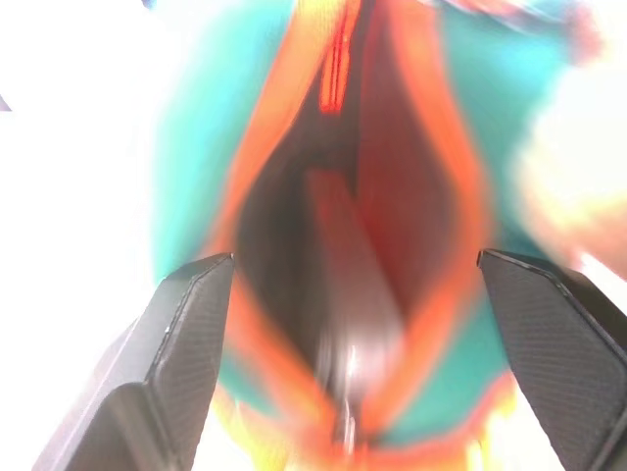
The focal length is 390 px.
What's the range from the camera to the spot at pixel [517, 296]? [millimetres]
86 mm

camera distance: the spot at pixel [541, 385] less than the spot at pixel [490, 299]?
yes

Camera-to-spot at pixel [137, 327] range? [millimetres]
67 mm

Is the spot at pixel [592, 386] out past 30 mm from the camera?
yes

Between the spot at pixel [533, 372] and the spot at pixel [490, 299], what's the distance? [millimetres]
23 mm

